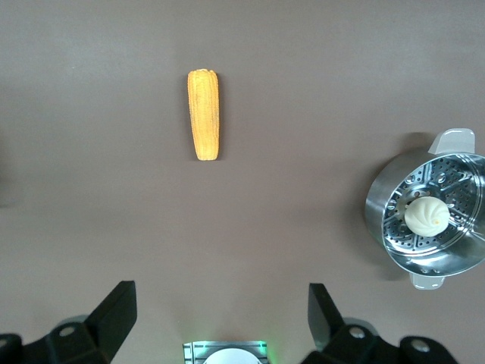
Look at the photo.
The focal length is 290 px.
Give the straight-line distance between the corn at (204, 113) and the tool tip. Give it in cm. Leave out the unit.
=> 37.8
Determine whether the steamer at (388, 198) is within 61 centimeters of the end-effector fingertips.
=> Yes
